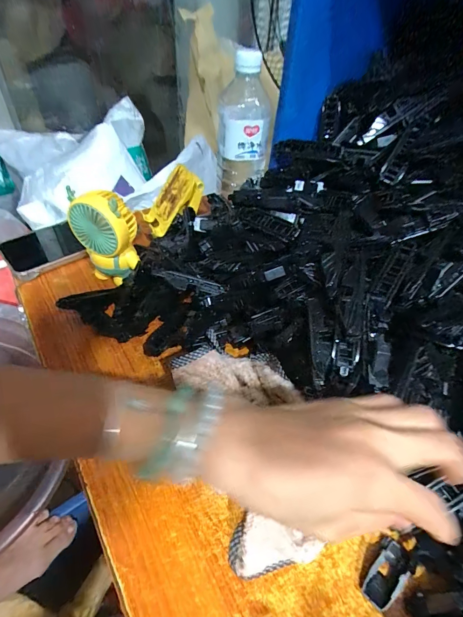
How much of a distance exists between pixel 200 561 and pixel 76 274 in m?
0.332

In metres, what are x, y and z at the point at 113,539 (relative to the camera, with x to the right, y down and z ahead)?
(-0.080, 0.156, 0.225)

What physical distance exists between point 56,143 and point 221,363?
37.99 inches

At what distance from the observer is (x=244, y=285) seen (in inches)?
13.92

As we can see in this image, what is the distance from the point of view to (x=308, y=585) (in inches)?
8.49

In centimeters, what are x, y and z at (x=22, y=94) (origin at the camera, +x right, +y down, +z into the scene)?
(-71.9, -73.9, 114.6)

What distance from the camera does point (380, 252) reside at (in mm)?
298

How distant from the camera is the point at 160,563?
0.716ft

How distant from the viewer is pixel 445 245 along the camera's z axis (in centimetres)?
28.9

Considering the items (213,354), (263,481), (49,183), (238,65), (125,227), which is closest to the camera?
(263,481)

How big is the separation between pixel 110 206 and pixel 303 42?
0.257 meters

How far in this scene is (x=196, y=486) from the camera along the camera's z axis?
0.252 metres

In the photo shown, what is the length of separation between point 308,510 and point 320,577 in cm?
10.3

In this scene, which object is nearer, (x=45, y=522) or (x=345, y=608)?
(x=345, y=608)

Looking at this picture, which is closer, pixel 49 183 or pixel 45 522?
pixel 45 522

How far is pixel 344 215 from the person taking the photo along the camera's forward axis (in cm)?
29.6

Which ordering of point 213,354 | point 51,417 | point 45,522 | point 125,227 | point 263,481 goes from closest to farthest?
1. point 263,481
2. point 51,417
3. point 213,354
4. point 125,227
5. point 45,522

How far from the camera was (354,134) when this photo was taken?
0.397 metres

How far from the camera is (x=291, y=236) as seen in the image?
317 millimetres

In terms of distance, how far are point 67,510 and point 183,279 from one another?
398mm

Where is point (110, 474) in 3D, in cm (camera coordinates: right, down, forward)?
(-9.2, 12.6, 25.3)

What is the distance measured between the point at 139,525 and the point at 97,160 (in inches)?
33.97
